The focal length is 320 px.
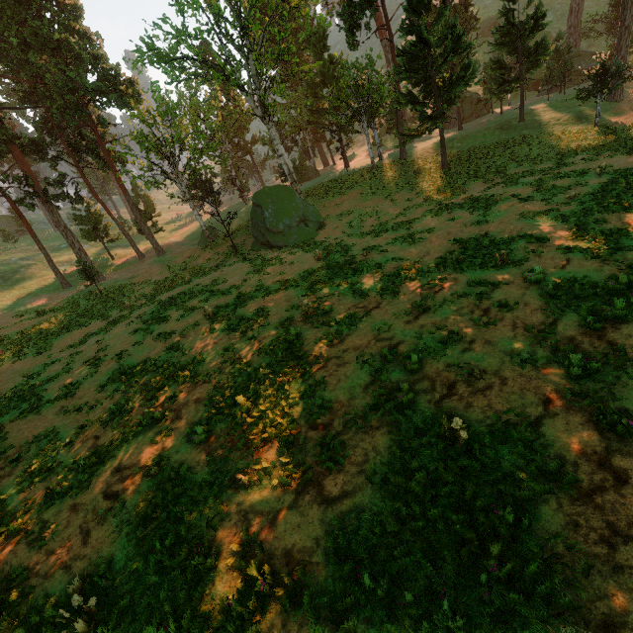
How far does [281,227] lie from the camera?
28969 mm

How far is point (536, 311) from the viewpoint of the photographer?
1049 centimetres

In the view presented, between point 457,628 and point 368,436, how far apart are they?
3851 millimetres

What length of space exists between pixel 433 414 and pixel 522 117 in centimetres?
3814

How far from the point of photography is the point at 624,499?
517 centimetres

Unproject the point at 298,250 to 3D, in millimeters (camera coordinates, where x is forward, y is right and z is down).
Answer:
(25281, -1462, -5254)

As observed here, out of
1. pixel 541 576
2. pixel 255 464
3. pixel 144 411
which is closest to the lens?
pixel 541 576

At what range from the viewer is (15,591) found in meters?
6.98

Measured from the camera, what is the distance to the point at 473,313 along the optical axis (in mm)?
11453

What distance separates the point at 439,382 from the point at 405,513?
3.85 m

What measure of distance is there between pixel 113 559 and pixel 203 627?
301cm

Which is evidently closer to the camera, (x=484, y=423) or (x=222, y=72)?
(x=484, y=423)

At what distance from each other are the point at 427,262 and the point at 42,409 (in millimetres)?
19747

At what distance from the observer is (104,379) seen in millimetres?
15008

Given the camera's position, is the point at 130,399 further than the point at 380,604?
Yes

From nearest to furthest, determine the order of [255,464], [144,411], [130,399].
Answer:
[255,464] < [144,411] < [130,399]

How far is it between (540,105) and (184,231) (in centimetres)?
5055

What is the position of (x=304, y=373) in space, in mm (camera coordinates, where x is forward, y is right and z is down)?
(11047, -432, 1985)

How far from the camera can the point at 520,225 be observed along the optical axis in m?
17.3

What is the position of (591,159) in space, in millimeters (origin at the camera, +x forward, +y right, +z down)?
(22141, 19269, -10967)

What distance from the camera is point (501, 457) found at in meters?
6.55

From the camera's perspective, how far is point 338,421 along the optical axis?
8742 mm

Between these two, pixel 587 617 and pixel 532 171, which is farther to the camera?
pixel 532 171
